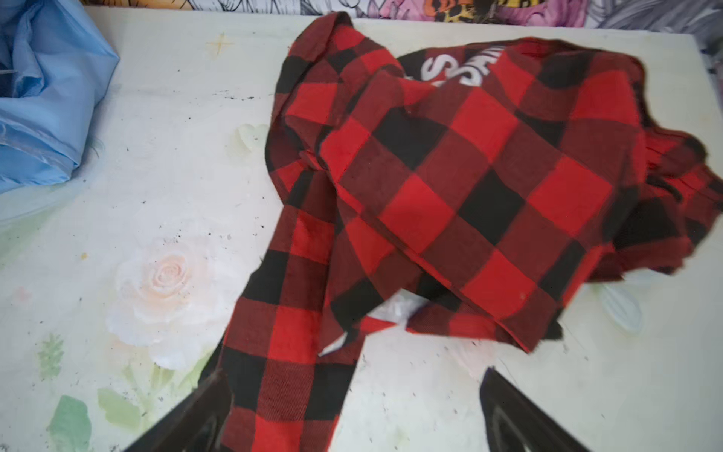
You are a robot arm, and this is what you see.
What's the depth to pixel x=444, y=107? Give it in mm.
180 mm
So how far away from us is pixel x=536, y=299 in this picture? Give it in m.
0.173 m
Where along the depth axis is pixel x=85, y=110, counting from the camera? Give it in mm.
271 mm
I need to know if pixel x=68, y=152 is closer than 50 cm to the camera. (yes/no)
Yes
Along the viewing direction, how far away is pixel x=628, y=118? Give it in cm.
17.7 cm
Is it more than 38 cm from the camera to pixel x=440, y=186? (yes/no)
No
